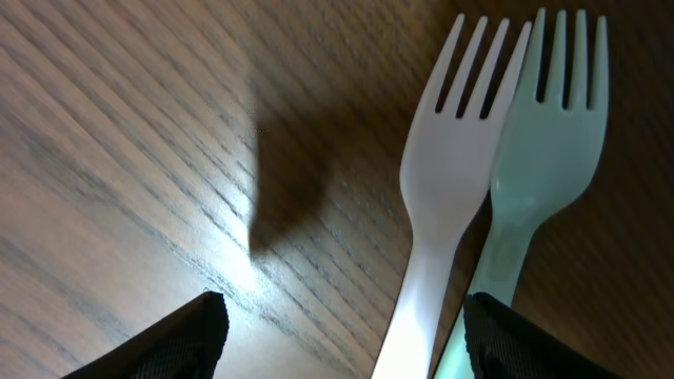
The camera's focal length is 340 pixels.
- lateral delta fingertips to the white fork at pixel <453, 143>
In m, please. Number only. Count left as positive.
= -0.032
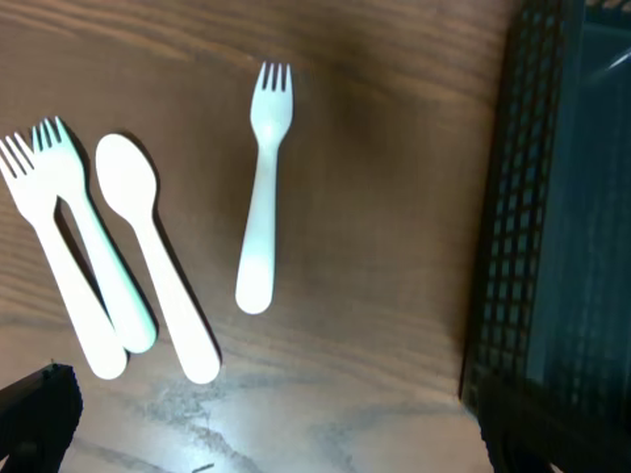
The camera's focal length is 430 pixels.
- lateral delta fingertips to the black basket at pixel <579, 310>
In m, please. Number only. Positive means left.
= -0.191
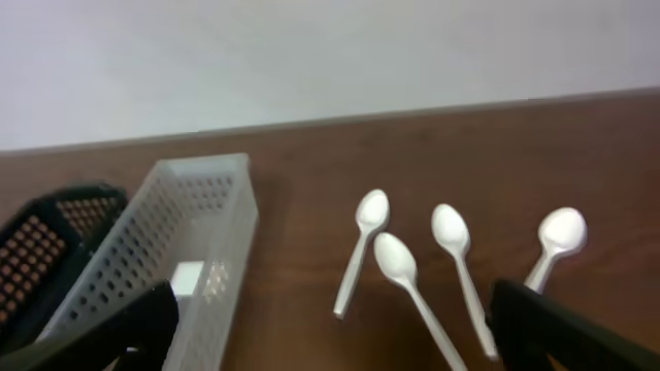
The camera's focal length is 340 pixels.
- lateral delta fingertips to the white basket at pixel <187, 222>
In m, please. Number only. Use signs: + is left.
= 0.190
